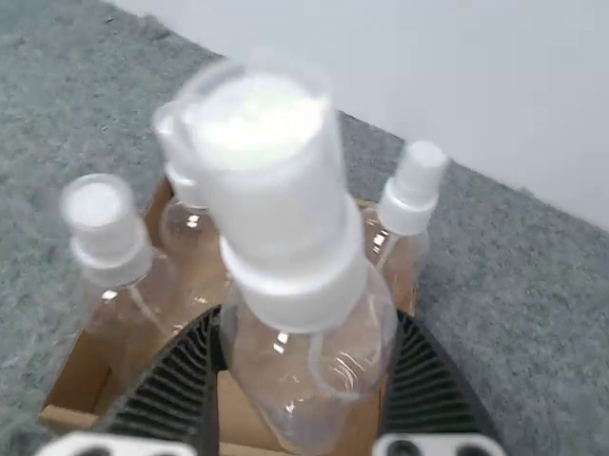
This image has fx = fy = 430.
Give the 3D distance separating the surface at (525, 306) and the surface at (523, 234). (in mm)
~65 mm

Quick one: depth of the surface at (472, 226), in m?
~0.335 m

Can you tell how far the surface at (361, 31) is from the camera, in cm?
~35.4 cm

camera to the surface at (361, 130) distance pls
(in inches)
~15.4 in

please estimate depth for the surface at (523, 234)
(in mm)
~337 mm

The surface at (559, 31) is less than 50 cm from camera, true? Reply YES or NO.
YES

